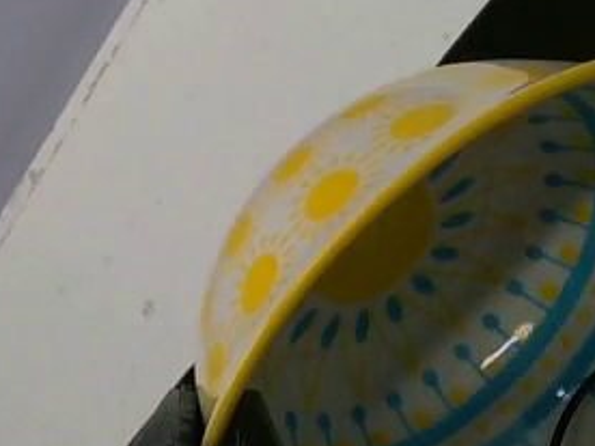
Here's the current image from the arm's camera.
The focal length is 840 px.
estimated depth of the yellow-and-blue bowl located at <490, 324> = 0.193 m
estimated depth of the spot at pixel <542, 347> = 0.190 m
estimated depth of the spot at pixel <395, 229> = 0.179 m
estimated depth of the spot at pixel <195, 16> = 0.386 m
